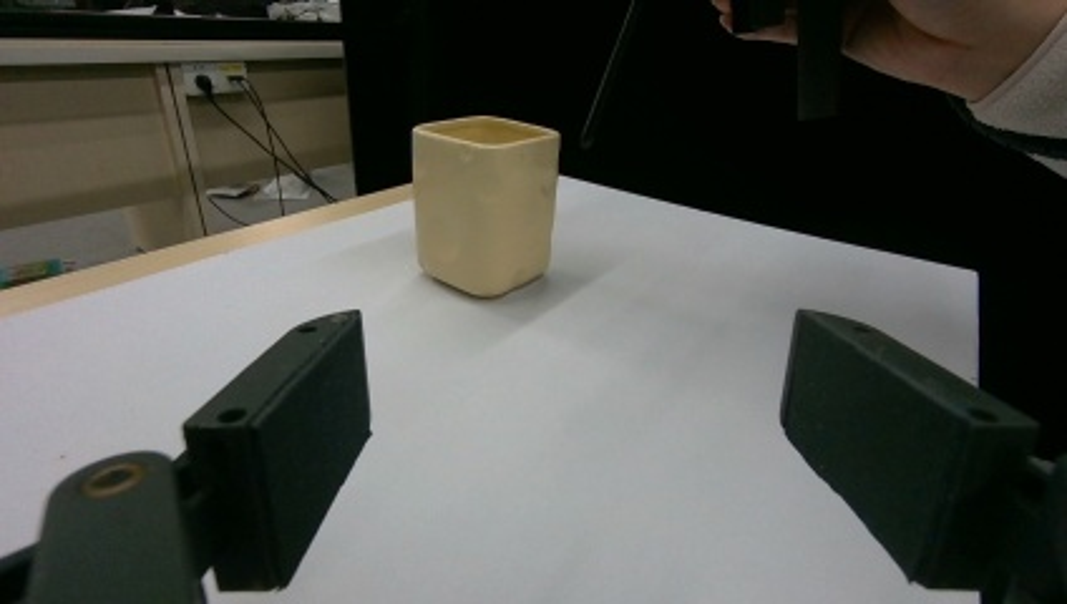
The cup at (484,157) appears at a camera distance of 33.8 centimetres.
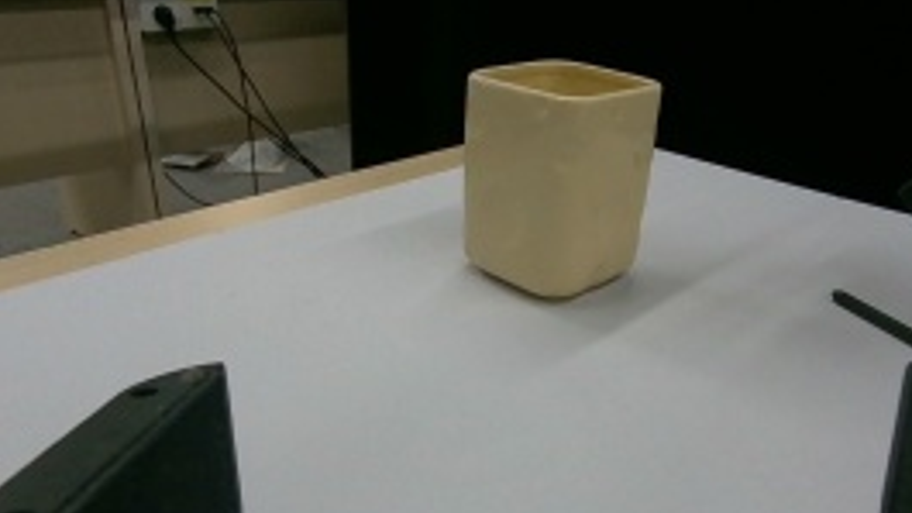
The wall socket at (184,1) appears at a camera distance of 145.0 centimetres.
